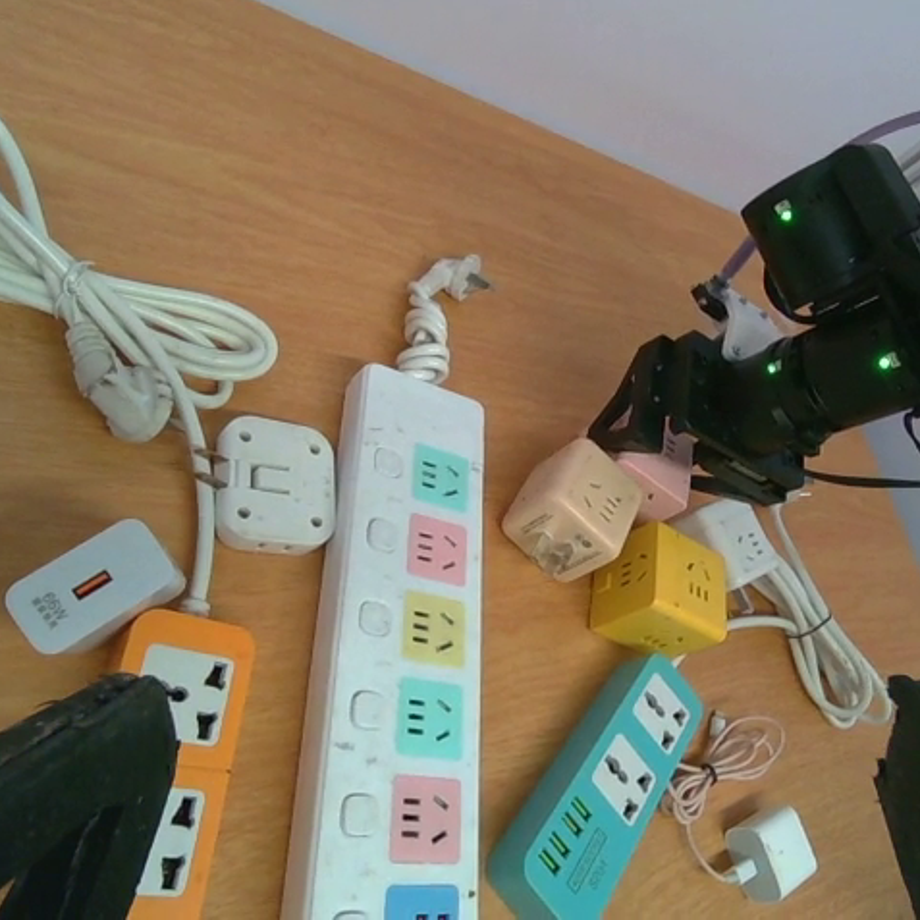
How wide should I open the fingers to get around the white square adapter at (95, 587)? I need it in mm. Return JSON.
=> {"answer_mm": 32}
